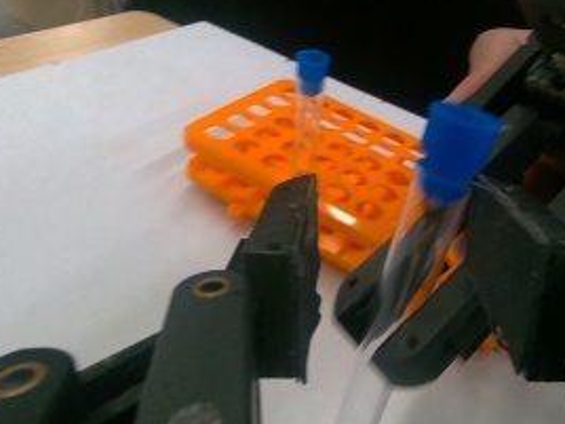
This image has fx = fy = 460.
[request] In this image, is the blue cap at (x=464, y=127) narrower than 0.03m? Yes or no?
[reply] Yes
